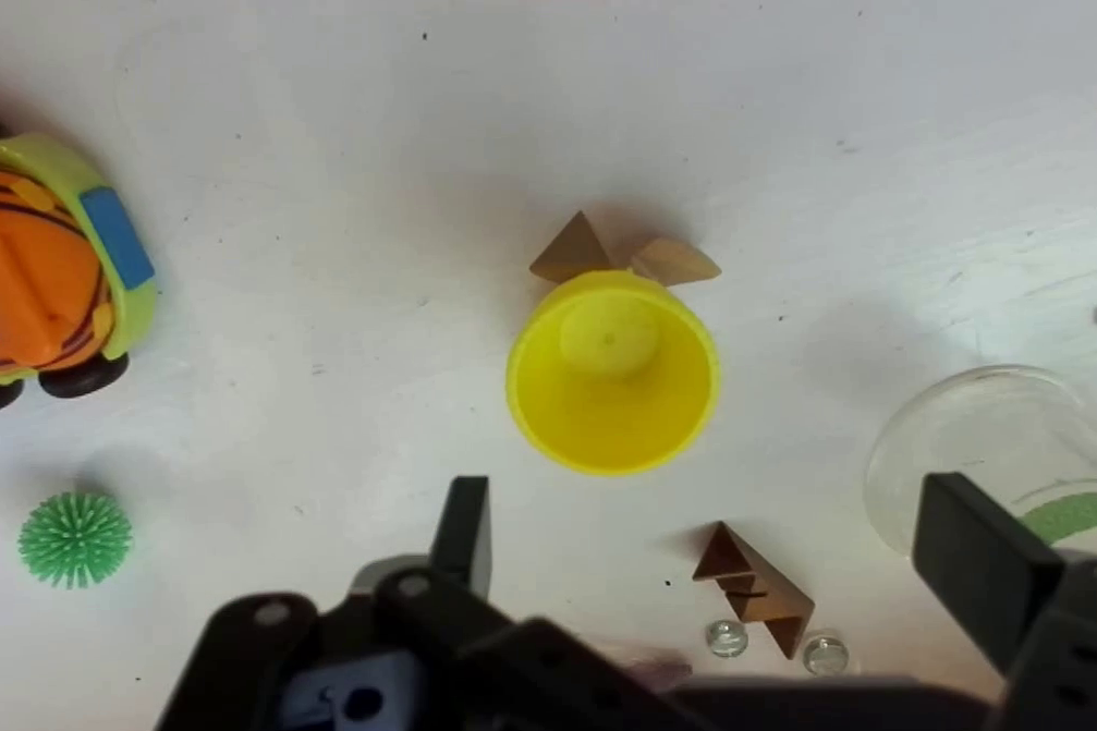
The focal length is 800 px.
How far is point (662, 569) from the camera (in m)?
0.349
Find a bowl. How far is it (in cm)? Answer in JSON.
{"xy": [612, 379], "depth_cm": 25.3}
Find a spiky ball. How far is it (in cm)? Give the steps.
Location: (76, 540)
Endpoints: (47, 498), (106, 579)
Apparent size = √((106 − 47)² + (579 − 498)²) = 100 px
True size ≈ 3.9 cm
Depth = focal length × true size ÷ apparent size = 800 × 3.9 ÷ 100 = 31.2 cm
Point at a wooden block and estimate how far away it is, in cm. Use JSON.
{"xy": [573, 251], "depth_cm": 24.6}
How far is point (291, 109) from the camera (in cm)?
26.5
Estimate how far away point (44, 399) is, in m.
0.314
